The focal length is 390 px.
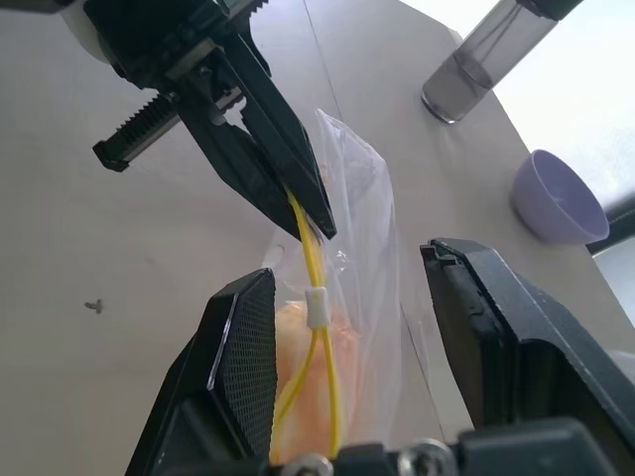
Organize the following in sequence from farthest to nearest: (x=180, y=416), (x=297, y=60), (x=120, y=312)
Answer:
(x=297, y=60), (x=120, y=312), (x=180, y=416)

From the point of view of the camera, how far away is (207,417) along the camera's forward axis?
2.50 inches

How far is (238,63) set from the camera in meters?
0.134

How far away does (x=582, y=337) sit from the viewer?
60mm

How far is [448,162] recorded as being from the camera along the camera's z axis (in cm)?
44.5

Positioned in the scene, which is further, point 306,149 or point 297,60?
point 297,60

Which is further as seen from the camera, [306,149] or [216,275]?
[216,275]

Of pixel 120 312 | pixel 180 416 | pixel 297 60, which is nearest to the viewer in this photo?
pixel 180 416

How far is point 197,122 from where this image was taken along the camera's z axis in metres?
0.139

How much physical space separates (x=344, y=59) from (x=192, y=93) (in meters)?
0.326

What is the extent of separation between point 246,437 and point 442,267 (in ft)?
0.162

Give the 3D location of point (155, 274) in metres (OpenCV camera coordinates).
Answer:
(-0.078, 0.017, 0.190)

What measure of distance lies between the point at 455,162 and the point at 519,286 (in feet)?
1.382

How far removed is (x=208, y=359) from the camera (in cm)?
6.7

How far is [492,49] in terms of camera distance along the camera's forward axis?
1.457 ft

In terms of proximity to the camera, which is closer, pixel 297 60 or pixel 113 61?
pixel 113 61

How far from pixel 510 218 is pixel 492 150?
0.418 ft

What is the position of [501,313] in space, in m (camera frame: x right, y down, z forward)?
(0.030, 0.012, 0.063)

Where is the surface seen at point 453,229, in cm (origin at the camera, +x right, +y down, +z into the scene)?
(13.5, -0.9, 37.9)

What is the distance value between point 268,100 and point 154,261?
10.3cm

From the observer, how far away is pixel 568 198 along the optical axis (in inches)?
21.29

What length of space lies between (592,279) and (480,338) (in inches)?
22.95

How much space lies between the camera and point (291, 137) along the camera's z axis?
0.138m
